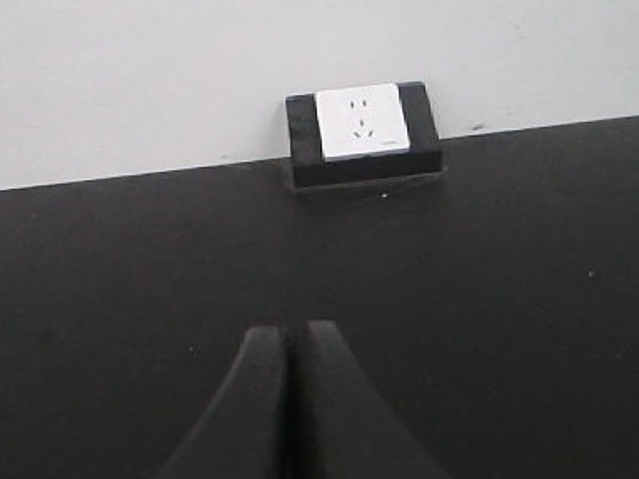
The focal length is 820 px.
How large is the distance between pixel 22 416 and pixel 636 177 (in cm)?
54.0

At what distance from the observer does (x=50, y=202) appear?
816 millimetres

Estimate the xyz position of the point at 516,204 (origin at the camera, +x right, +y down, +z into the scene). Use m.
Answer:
(0.170, -0.031, 0.717)

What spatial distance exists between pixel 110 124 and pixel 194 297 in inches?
11.69

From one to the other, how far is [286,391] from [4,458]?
43.6 centimetres

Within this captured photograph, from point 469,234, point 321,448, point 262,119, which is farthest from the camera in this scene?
point 262,119

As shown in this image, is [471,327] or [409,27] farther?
[409,27]

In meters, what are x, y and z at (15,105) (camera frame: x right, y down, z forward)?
(-0.311, -0.136, 0.824)

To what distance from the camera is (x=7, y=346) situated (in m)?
0.59

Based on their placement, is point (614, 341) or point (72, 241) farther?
point (72, 241)

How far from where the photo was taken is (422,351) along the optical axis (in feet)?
1.76

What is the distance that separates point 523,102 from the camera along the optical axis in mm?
863

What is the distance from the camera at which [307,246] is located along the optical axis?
2.239 ft

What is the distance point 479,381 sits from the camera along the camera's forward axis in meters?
0.50

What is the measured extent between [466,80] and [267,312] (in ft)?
1.26

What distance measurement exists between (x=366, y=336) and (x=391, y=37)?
14.92 inches

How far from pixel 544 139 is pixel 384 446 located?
79.8 cm

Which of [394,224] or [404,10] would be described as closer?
[394,224]

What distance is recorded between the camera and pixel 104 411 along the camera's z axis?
51.2 centimetres

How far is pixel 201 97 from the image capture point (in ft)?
2.74

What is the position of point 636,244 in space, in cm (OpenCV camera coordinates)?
(23.8, 0.3, 63.3)

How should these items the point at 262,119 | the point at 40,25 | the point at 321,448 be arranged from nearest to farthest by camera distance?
the point at 321,448
the point at 40,25
the point at 262,119

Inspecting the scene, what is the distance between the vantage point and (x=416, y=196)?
29.56 inches
